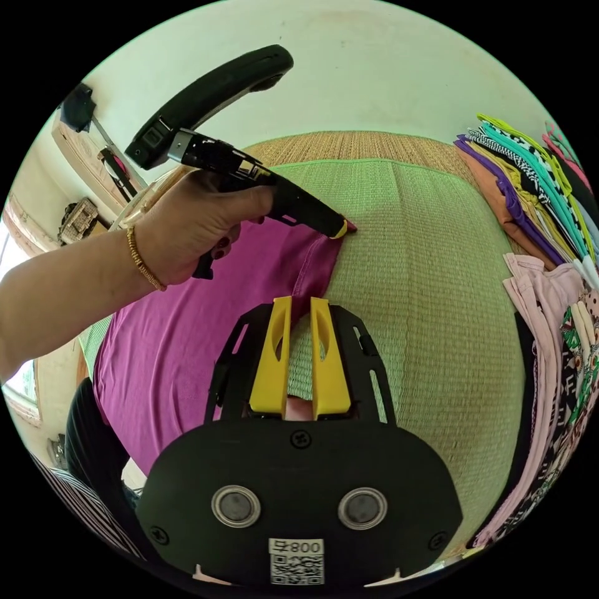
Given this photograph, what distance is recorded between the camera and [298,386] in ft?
0.49

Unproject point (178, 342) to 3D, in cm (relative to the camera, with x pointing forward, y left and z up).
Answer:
(20.2, 16.3, -5.3)

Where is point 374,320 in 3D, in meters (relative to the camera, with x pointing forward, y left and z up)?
(0.155, -0.072, -0.015)

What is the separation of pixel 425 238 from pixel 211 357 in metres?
0.29

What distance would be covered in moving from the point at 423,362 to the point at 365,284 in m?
0.09

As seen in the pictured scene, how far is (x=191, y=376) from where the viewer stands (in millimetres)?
176

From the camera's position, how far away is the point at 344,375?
70 mm

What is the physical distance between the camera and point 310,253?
0.657 ft

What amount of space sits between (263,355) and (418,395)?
138mm

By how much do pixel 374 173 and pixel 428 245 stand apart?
0.18 meters

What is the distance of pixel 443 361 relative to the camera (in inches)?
4.80

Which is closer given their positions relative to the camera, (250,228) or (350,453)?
(350,453)

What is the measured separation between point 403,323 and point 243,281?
186mm

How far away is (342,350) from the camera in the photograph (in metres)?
0.08

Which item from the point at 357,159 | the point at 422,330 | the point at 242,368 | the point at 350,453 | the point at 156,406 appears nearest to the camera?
the point at 350,453

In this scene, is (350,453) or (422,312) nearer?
(350,453)

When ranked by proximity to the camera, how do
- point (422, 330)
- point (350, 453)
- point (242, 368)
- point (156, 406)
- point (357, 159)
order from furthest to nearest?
point (357, 159)
point (156, 406)
point (422, 330)
point (242, 368)
point (350, 453)

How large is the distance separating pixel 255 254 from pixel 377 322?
171 mm

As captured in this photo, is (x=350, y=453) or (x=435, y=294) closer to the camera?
(x=350, y=453)

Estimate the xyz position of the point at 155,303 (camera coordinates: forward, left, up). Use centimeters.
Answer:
(25.2, 25.7, 0.1)

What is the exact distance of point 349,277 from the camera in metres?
0.18

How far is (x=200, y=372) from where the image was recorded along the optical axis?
175 millimetres

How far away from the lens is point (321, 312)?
10.2cm
